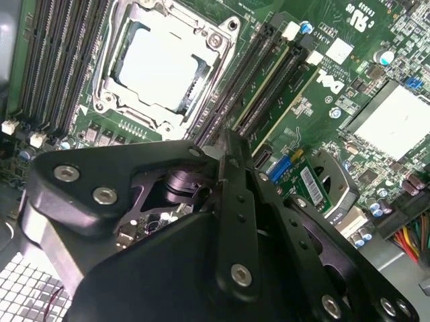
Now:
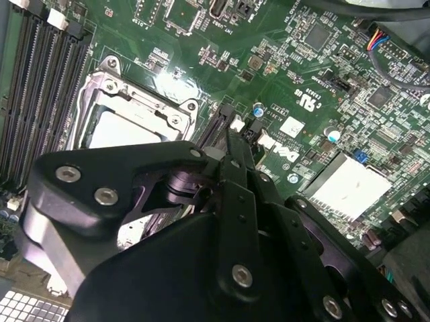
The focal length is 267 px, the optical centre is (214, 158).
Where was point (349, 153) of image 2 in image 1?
[399, 82]
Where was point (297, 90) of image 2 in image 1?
[349, 5]
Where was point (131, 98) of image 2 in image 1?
[168, 13]
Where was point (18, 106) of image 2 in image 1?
[44, 26]
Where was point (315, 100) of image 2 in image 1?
[368, 18]
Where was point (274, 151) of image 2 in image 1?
[317, 80]
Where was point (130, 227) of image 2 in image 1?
hidden
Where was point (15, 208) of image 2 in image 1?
[38, 145]
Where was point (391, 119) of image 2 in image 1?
out of view
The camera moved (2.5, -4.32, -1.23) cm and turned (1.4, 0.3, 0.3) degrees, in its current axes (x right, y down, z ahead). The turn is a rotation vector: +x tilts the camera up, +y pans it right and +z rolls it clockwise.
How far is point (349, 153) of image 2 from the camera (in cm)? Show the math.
Match in image 1: (399, 82)
Lens distortion: small
Corrected for the turn = (399, 82) rotated by (-1.4, -0.3, -0.3) degrees = (395, 88)
Disparity in y = 88 - 153 = -65 px
Pixels from centre = 88 - 158 = -70 px
Depth = (focal length * move down - pixels from centre * move ahead) / disparity = (267 * (-4.32) - (-70) * (-1.23)) / (-65) = (-1153.44 - 86.1) / (-65) = -1239.54 / (-65) = 19.1 cm
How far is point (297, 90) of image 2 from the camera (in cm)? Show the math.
Match in image 1: (349, 5)
Lens distortion: small
Corrected for the turn = (349, 5) rotated by (-1.4, -0.3, -0.3) degrees = (345, 13)
Disparity in y = 13 - 90 = -77 px
Pixels from centre = 13 - 158 = -145 px
Depth = (focal length * move down - pixels from centre * move ahead) / disparity = (267 * (-4.32) - (-145) * (-1.23)) / (-77) = (-1153.44 - 178.35) / (-77) = -1331.79 / (-77) = 17.3 cm
